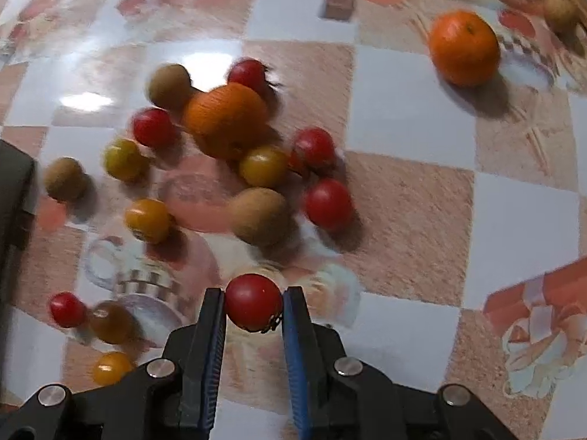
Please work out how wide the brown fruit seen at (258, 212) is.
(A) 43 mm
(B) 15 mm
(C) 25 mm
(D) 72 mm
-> C
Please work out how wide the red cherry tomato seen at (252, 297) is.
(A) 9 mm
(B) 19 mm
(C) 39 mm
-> B
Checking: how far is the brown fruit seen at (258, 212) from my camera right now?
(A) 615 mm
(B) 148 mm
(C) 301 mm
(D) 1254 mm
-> B
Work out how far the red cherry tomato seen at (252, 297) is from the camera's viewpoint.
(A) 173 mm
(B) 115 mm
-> B
